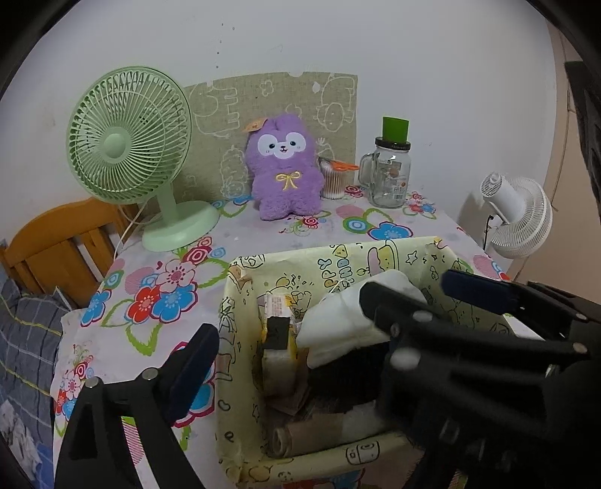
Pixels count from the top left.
**Question:** Checking: how far is pixel [235, 396] from my camera right now? A rough figure will do. Reply in plain English.
**Answer:** 10 cm, roughly.

**Question:** How far does pixel [245, 319] sit from pixel [218, 355]? A rough figure will do. Reply in plain English.
**Answer:** approx 5 cm

**Question:** Please determine whether pixel [158, 386] is closer to the camera than pixel [218, 355]. Yes or no?
**Answer:** yes

**Question:** If you measured straight from pixel [141, 145] to pixel [483, 192] with a ruler, what would you get? A rough figure will do. Reply in plain English.
**Answer:** Around 81 cm, point to point.

